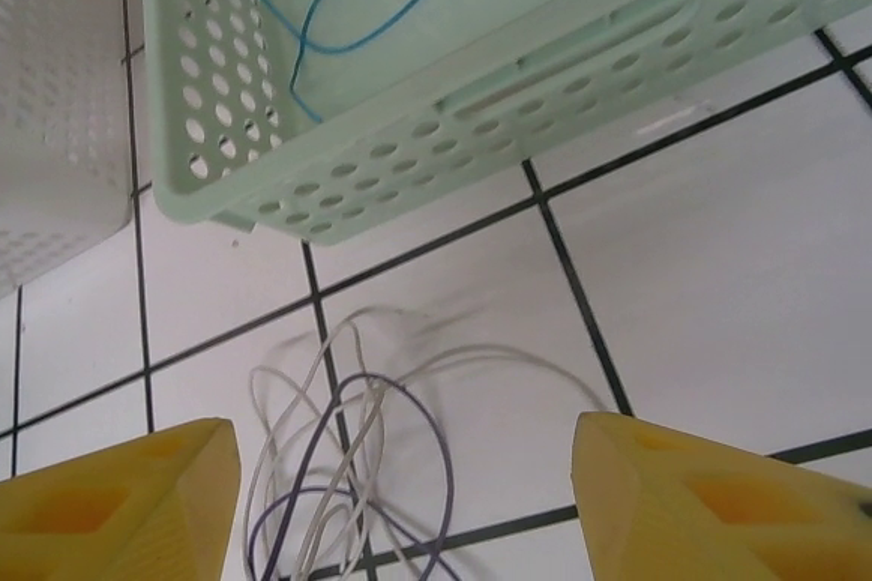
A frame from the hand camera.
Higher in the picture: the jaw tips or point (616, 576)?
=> The jaw tips
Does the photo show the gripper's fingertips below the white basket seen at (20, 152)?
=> Yes
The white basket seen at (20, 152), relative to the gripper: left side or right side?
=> Left
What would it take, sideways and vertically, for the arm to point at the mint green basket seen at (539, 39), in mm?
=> 32 mm to the right and 50 mm up
